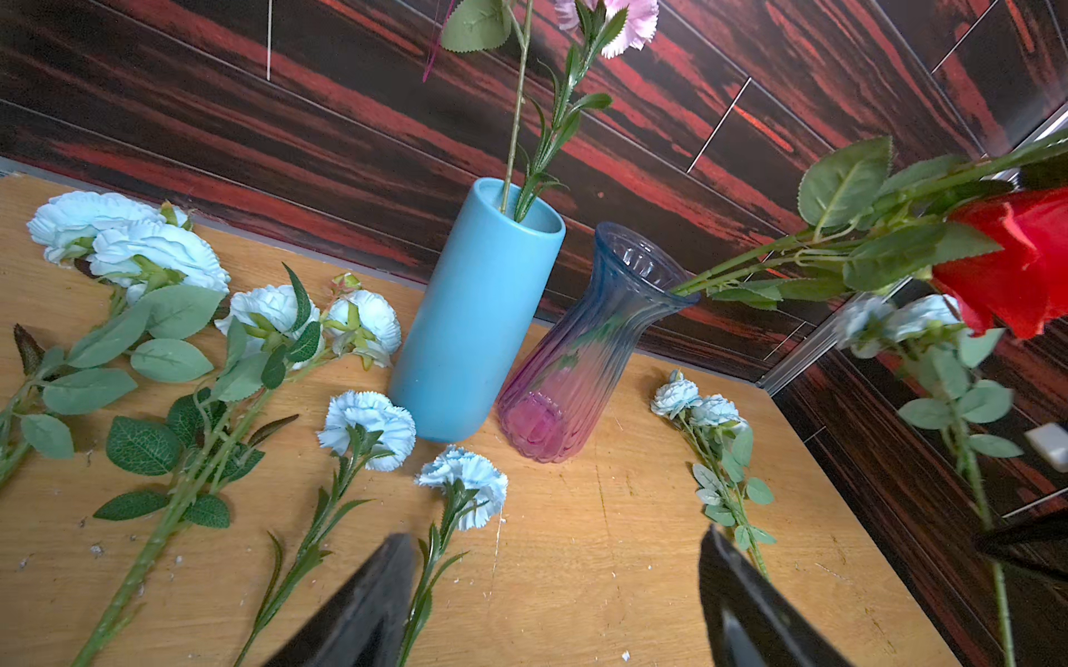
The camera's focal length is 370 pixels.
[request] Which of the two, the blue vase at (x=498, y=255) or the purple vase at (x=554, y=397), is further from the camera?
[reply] Of the blue vase at (x=498, y=255) and the purple vase at (x=554, y=397), the more remote from the camera is the purple vase.
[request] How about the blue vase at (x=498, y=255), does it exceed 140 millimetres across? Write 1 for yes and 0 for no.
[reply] 0
